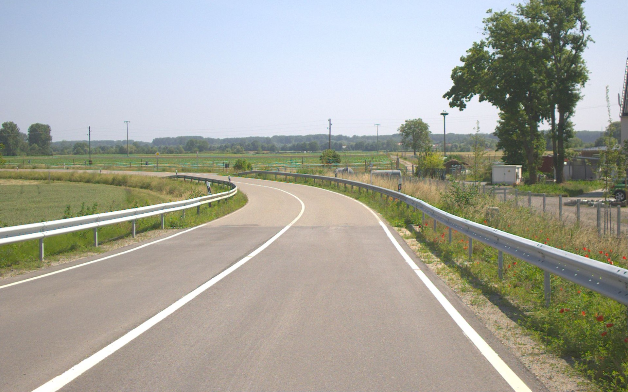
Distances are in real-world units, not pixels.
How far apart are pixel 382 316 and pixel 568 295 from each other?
2.74 metres

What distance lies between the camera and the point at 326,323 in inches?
470

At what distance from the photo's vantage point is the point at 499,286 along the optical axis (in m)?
16.6

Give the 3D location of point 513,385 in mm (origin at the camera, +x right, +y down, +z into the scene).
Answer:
(1524, 1457, 8469)

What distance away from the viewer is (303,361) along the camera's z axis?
365 inches

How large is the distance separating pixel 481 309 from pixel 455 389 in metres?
5.54

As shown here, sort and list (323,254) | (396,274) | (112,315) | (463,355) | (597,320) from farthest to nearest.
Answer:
(323,254), (396,274), (112,315), (597,320), (463,355)

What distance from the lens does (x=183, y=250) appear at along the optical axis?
79.1ft

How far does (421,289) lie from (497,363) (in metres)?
6.18

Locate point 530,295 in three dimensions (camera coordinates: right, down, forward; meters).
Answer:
(2.91, 1.37, 14.91)

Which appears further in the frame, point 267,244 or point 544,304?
point 267,244

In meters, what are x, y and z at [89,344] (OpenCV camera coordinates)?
(-2.02, 1.37, 10.17)

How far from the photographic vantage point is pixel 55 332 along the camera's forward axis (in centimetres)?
1110

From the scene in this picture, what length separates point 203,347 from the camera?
10.0 metres

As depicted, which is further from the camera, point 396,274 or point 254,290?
point 396,274

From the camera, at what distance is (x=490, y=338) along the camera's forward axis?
11.1 metres

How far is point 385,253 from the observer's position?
23274mm

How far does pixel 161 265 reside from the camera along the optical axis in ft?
65.7

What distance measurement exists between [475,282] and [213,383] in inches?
364

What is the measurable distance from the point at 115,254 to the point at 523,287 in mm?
10087

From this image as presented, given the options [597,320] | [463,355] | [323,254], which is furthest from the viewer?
[323,254]

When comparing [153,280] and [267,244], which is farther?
[267,244]

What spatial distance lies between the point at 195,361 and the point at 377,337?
7.47 feet
